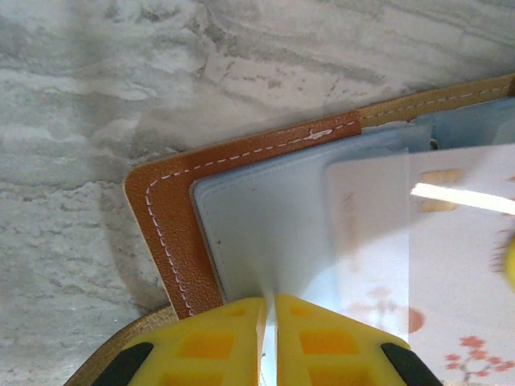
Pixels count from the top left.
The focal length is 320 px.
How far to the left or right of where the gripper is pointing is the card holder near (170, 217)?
left by 2.3 cm
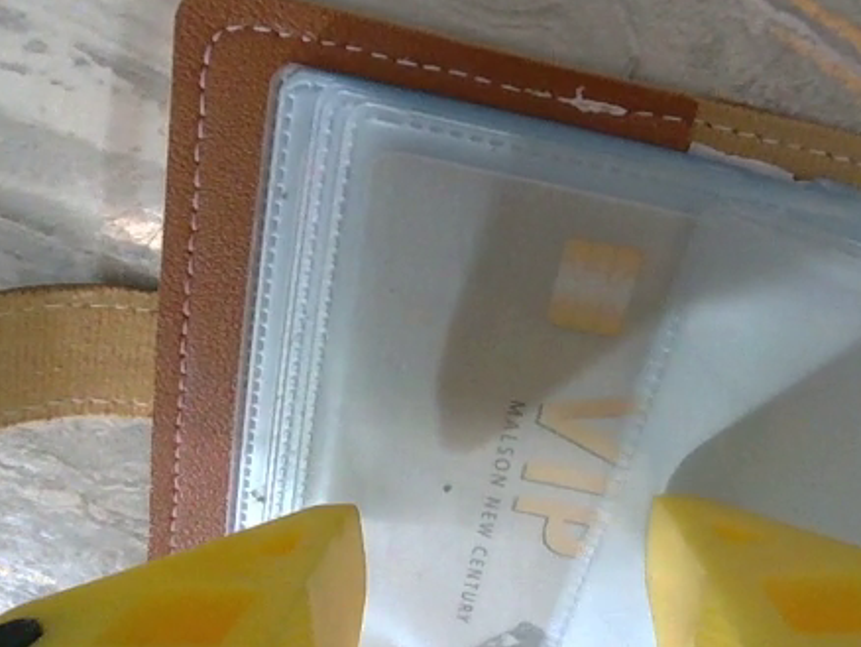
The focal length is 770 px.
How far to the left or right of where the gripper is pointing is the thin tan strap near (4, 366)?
left by 6.6 cm
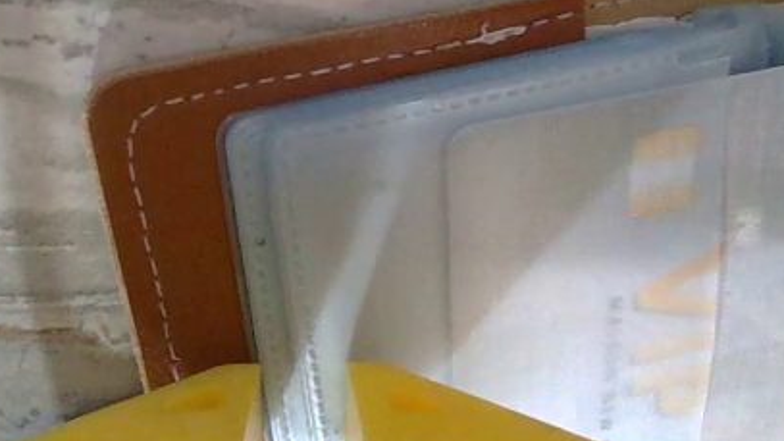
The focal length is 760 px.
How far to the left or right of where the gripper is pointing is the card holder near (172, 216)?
left by 1.4 cm
